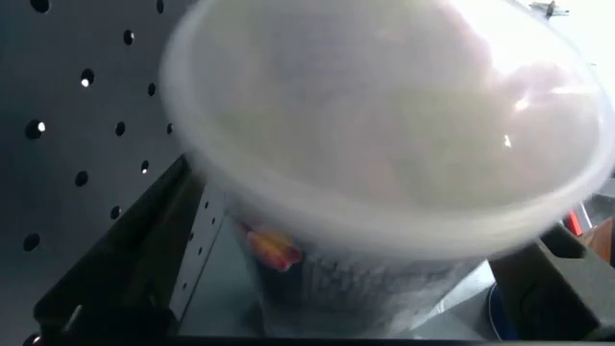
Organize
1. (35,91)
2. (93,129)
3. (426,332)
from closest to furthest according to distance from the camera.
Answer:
(35,91)
(93,129)
(426,332)

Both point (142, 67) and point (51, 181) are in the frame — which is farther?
point (142, 67)

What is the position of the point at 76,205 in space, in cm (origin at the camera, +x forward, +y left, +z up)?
(11.3, 8.4, -1.0)

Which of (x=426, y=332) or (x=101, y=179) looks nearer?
(x=101, y=179)

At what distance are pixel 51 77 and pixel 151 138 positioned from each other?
0.185ft

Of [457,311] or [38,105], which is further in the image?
[457,311]

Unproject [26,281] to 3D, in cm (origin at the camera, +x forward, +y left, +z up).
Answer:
(9.7, 8.8, -3.2)

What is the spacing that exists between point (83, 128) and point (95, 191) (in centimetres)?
2.5

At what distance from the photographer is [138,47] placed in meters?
0.135

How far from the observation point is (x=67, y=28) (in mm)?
100

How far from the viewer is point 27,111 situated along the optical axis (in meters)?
0.092

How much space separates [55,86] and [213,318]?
6.46 inches

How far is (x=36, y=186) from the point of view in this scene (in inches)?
3.84

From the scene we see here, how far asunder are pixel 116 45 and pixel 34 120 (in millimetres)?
46

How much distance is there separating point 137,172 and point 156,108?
33mm

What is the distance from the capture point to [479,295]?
8.94 inches

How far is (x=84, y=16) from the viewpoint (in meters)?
0.106

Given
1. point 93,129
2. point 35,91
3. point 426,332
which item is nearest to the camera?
point 35,91

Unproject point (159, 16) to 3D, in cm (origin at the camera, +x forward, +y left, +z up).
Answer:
(14.5, 6.9, 7.5)

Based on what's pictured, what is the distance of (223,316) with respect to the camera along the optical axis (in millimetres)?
208

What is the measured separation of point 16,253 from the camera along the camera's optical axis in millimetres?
94

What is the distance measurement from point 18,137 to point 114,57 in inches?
1.93

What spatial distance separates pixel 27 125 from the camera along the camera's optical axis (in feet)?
0.302
